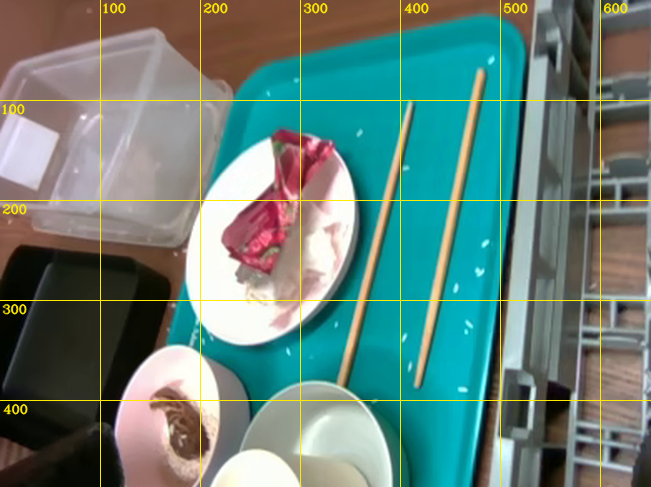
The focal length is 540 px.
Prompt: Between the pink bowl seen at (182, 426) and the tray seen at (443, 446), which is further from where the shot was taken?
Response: Measured from the camera, the farther of the tray seen at (443, 446) and the pink bowl seen at (182, 426) is the pink bowl.

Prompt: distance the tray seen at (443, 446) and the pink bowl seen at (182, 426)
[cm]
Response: The distance of the tray seen at (443, 446) from the pink bowl seen at (182, 426) is about 21.3 cm.

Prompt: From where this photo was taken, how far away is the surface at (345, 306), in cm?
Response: Seen from the camera, the surface at (345, 306) lies at a depth of 41.4 cm.

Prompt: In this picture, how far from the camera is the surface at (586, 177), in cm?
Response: As far as I can tell, the surface at (586, 177) is 31.6 cm from the camera.

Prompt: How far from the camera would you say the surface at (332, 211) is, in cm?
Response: The estimated depth of the surface at (332, 211) from the camera is 43.5 cm.

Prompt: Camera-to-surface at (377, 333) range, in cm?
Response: The range from the camera to the surface at (377, 333) is 38.9 cm.

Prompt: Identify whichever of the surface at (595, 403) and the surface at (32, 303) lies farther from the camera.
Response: Looking at the surface at (595, 403) and the surface at (32, 303), the one further back is the surface at (32, 303).

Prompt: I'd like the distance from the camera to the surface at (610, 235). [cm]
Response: In camera coordinates, the surface at (610, 235) has a depth of 31.2 cm.

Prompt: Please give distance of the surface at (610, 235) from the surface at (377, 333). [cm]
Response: Going straight from the surface at (610, 235) to the surface at (377, 333) covers 17.0 cm.

